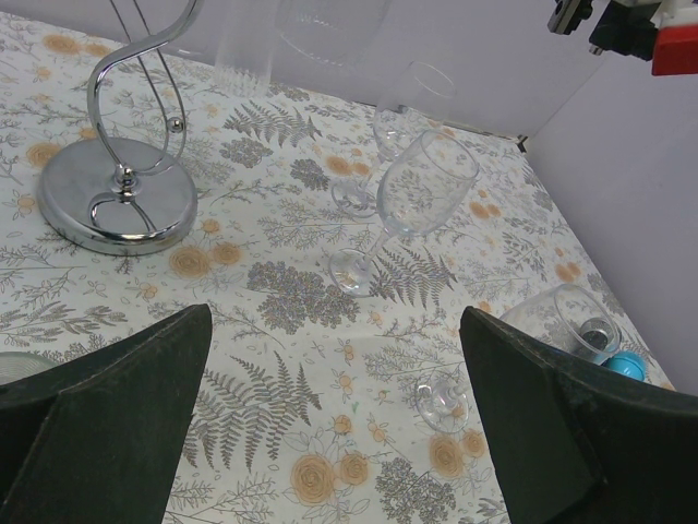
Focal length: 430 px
[request] Where along the depth axis is point column 280, row 484, counting from the camera (cm)?
[reply] Approx. 35 centimetres
[request] Does point column 131, row 305 appear deeper in the image than point column 455, row 409? Yes or no?
[reply] No
[request] When you look at this photo, can you tell me which of the two, point column 412, row 191 or point column 41, row 403, is positioned farther away from the camera that took it?
[reply] Point column 412, row 191
[request] How far is point column 280, row 484 away from point column 40, row 450 (cm)?
[reply] Approx. 32 centimetres
[request] How far away from the viewer does point column 352, row 452 sit (cm)?
[reply] Approx. 39 centimetres
[request] Compute the depth of point column 40, row 450 in camera coordinates. Use cm.
[reply] Approx. 7 centimetres
